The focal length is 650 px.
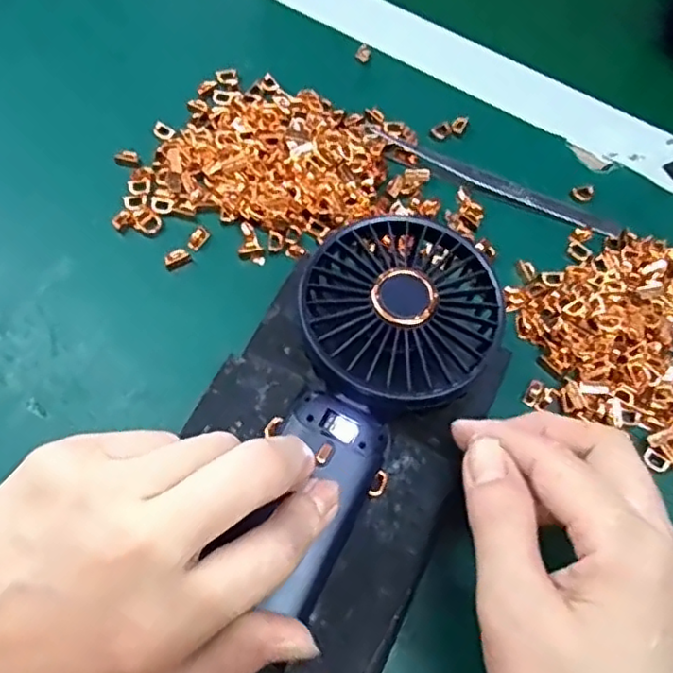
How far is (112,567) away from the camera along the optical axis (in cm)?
17.1

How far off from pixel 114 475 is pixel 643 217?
31.4cm

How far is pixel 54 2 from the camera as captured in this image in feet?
1.401

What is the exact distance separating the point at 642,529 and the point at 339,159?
24.2 cm

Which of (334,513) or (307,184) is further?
(307,184)

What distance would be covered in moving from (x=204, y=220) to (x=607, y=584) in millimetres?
253

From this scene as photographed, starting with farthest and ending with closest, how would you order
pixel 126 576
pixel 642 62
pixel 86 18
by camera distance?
pixel 642 62 → pixel 86 18 → pixel 126 576

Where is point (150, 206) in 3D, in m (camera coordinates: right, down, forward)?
(-0.098, -0.069, 0.343)

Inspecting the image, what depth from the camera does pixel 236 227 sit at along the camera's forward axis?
0.343 metres

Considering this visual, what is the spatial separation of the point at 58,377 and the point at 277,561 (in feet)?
0.544

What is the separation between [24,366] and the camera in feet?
1.013

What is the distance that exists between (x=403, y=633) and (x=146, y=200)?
0.246 metres

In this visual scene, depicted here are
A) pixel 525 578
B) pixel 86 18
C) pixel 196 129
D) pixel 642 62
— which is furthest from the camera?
pixel 642 62

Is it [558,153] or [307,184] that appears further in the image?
[558,153]

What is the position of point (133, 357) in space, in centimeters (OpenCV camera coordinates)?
(-9.9, 1.0, 31.4)

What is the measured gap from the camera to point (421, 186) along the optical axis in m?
0.359

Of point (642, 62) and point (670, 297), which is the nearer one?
point (670, 297)

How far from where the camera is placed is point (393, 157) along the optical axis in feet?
1.203

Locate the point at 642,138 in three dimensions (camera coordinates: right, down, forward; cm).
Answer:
(18.4, -11.9, 39.0)

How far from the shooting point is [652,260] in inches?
13.55

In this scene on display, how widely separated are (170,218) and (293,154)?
0.075 m

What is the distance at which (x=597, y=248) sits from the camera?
0.350 meters

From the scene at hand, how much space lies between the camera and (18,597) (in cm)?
17.3
